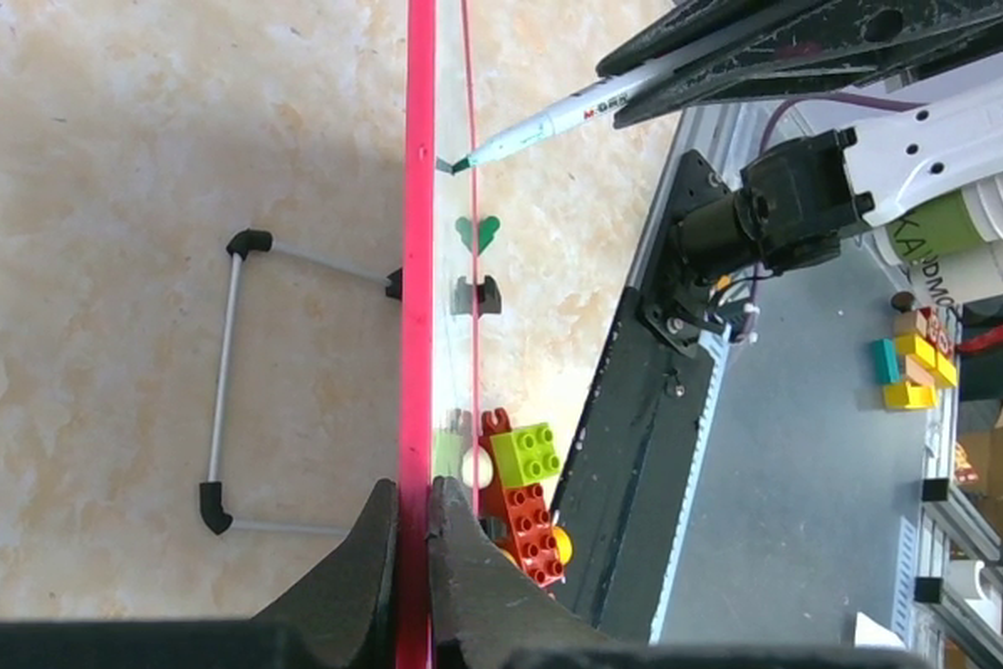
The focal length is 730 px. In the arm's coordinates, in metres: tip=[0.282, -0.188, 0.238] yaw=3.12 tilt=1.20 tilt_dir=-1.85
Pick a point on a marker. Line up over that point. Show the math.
Marker: pixel (616, 91)
Spot straight below the gripper: (151, 544)
Error right in the picture ≈ 0.079 m
Error up in the picture ≈ 0.134 m
Picture right, in the arm's axes = (cos(yaw), sin(yaw)) = (cos(3.12), sin(3.12)) = (-1.000, 0.022)
Picture up, in the arm's axes = (-sin(yaw), cos(yaw)) = (-0.022, -1.000)
Move = error right * picture right + error up * picture up = 0.079 * (-1.000, 0.022) + 0.134 * (-0.022, -1.000) = (-0.082, -0.132) m
Goal = tip + move = (0.282, -0.188) + (-0.082, -0.132) = (0.200, -0.320) m
Distance to move = sqrt((-0.082)^2 + (-0.132)^2) = 0.155 m
Lined up before moving (within 0.02 m)? 0.155 >= 0.02, so no
